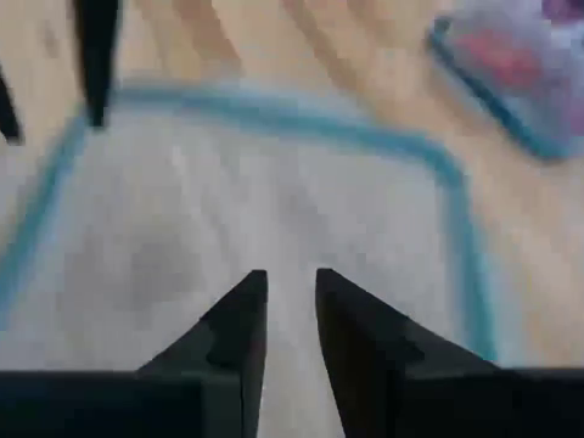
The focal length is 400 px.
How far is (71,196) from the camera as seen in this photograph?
0.764ft

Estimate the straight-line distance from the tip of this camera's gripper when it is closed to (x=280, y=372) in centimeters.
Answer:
11.6

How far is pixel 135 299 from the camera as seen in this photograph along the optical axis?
0.689 ft

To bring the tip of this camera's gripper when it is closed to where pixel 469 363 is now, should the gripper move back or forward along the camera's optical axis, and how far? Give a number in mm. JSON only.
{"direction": "back", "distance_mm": 49}

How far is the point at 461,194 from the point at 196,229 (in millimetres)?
193

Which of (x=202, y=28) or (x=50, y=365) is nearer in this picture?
(x=50, y=365)

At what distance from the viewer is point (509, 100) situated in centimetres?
36.6

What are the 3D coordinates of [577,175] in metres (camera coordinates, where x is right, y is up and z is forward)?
(0.227, 0.035, 0.333)

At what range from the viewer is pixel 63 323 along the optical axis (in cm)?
19.6

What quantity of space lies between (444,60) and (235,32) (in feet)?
0.642

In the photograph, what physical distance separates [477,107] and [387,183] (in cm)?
13.1

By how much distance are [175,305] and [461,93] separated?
303 mm

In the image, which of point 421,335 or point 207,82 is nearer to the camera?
point 421,335

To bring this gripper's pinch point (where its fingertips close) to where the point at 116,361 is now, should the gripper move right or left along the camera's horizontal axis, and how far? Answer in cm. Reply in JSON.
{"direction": "left", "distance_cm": 9.1}

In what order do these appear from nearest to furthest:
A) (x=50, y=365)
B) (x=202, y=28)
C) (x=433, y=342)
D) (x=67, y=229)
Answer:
(x=433, y=342) → (x=50, y=365) → (x=67, y=229) → (x=202, y=28)

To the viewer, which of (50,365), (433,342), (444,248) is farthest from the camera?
(444,248)

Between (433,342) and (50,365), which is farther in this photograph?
(50,365)

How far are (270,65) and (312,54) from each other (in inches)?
1.67

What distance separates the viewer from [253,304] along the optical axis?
8.1 cm

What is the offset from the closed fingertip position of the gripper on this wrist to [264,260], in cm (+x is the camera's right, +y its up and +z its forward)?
(-1.8, -0.6, 12.9)

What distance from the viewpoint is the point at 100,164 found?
0.815 ft

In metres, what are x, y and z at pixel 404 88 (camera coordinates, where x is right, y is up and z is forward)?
(0.096, 0.113, 0.348)

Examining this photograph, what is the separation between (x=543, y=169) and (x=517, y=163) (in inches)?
0.85

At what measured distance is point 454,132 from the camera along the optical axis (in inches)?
13.07

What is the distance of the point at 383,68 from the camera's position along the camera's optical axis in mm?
357

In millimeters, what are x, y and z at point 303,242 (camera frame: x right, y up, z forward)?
(6, -15, 251)

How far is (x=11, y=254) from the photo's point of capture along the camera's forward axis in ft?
0.680
